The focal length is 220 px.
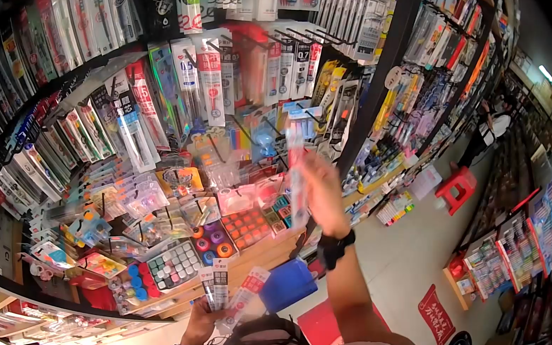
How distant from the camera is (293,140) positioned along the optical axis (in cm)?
36.4

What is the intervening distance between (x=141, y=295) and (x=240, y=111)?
0.694m

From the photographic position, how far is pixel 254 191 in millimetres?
571

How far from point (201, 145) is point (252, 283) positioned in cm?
34.0

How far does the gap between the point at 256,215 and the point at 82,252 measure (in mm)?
623

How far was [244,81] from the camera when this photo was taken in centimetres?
43.4

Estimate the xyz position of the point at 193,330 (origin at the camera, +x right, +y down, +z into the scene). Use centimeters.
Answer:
(-18.3, 35.3, 36.9)

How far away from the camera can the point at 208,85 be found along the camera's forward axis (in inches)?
14.16

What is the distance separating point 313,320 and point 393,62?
1611mm

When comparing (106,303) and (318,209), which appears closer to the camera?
(318,209)

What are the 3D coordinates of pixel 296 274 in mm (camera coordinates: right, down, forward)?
(132, 604, 1198)

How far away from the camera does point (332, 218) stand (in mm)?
377

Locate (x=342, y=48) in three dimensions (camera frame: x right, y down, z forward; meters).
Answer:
(0.142, -0.263, 0.391)

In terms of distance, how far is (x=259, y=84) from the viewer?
41.9 centimetres

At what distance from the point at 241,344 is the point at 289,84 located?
65.0 centimetres

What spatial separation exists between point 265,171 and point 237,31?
36.3cm

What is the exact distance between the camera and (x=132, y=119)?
28.8cm

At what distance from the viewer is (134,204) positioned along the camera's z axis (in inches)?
14.07

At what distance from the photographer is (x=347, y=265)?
0.371 meters
